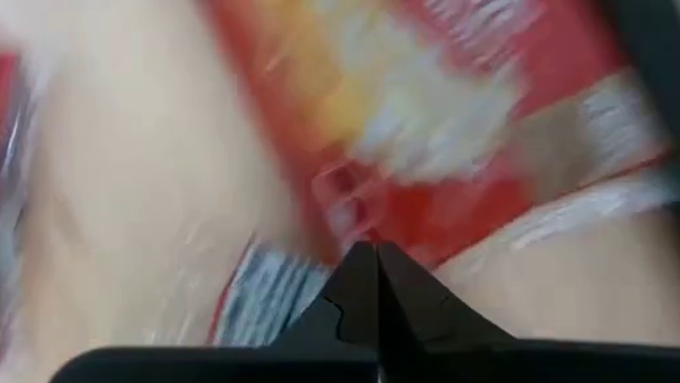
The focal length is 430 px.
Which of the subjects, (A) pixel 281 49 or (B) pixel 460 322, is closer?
(B) pixel 460 322

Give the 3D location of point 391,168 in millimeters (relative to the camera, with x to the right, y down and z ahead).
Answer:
(16, -7, 132)

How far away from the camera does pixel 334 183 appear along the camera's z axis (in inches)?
5.25

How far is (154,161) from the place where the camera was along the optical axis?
149 mm

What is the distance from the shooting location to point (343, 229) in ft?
0.435

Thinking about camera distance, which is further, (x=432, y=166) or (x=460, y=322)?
(x=432, y=166)

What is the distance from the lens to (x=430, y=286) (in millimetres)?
80

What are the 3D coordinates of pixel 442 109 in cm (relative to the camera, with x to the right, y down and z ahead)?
(3.1, -2.5, 13.1)

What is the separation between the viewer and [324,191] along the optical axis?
0.440 ft

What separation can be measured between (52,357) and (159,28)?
12.3 cm

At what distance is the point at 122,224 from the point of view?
0.149 metres

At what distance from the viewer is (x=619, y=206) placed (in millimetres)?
141

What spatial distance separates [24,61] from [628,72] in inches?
8.06

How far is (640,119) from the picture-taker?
0.132 metres

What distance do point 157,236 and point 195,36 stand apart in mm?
72

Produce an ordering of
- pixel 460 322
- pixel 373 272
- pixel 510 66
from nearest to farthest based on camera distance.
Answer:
pixel 460 322 → pixel 373 272 → pixel 510 66

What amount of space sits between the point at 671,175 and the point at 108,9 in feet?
0.653

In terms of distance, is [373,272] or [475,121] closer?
[373,272]

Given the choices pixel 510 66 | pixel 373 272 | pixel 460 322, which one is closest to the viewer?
pixel 460 322

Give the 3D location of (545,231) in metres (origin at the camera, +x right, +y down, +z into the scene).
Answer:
(0.066, 0.013, 0.141)

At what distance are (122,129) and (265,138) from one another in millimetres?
52

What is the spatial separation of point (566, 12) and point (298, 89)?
0.276 feet

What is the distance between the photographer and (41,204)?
150 mm
